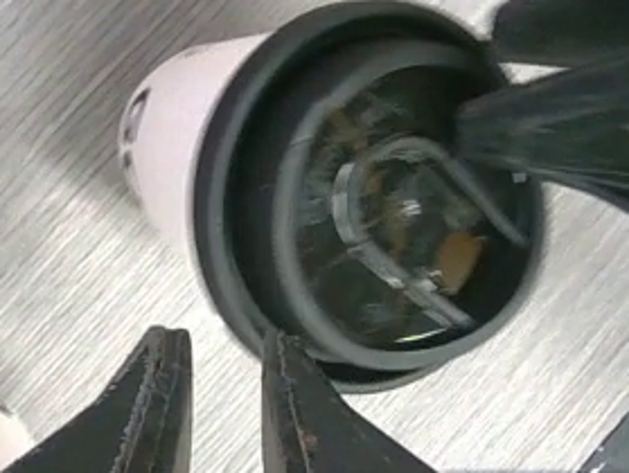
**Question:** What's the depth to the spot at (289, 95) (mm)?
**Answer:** About 179 mm.

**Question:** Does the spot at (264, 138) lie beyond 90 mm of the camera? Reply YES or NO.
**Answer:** YES

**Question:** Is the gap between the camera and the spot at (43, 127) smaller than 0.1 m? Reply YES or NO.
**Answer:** NO

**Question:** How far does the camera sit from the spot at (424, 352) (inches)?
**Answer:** Somewhere near 7.7 in.

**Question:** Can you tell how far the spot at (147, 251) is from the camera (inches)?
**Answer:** That's 11.8 in.

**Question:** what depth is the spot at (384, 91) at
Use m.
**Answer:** Looks like 0.183 m.

